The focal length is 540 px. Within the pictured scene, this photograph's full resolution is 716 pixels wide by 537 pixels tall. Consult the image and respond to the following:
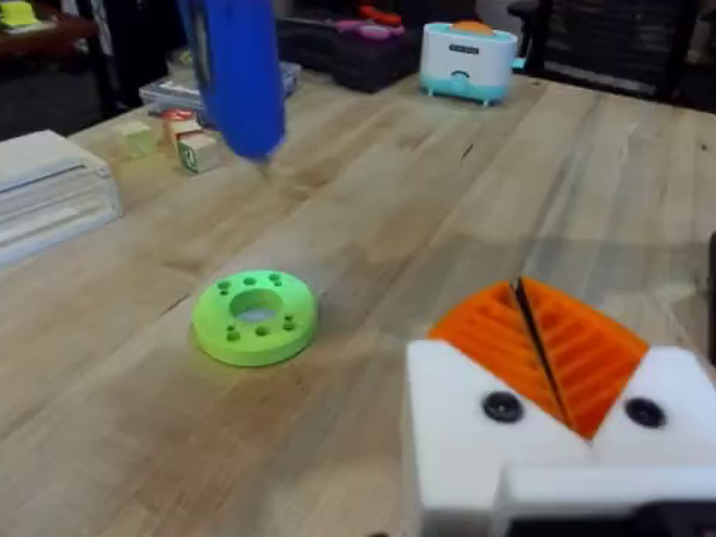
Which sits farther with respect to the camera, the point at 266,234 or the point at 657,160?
the point at 657,160

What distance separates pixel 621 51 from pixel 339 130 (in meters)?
1.298

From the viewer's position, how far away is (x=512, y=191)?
588mm

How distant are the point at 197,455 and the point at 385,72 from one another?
65.2 cm

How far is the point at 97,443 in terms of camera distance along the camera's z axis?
32.6 centimetres

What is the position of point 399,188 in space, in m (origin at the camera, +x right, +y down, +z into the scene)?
(0.045, -0.086, 0.584)

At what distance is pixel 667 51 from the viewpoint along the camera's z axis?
60.26 inches

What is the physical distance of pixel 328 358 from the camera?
384 mm

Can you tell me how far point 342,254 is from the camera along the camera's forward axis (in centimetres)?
48.5

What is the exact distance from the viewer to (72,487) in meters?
0.304

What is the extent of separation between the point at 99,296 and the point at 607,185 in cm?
53.0

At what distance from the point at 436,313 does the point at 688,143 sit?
0.519m

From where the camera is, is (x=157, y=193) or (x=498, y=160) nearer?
(x=157, y=193)

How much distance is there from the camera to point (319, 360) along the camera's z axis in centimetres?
38.3

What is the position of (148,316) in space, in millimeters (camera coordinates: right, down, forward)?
(-156, 36, 413)

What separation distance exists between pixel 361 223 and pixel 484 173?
0.597 feet

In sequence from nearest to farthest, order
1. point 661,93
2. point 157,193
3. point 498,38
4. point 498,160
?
point 157,193 < point 498,160 < point 498,38 < point 661,93

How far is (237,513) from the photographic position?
0.293 meters

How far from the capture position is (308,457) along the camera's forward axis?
12.66 inches

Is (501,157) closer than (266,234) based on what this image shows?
No

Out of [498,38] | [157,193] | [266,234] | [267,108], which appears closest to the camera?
[267,108]

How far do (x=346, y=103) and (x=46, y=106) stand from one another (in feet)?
8.738

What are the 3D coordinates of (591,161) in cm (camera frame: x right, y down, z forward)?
(28.8, -13.2, 65.7)
